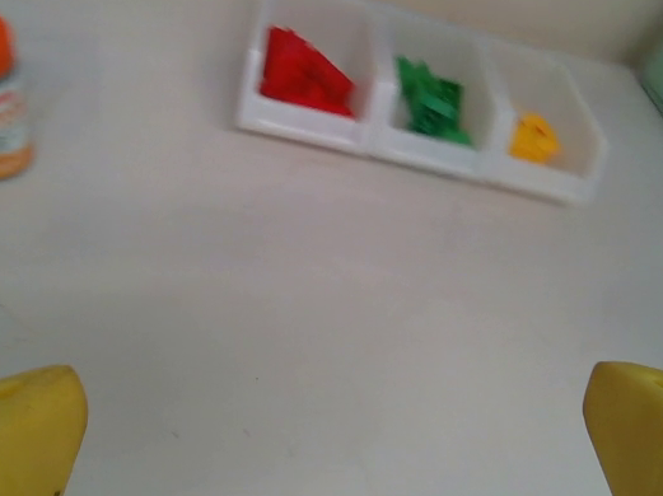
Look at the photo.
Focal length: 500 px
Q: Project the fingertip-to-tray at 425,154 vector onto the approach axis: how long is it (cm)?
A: 36.6
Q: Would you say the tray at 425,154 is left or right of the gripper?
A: right
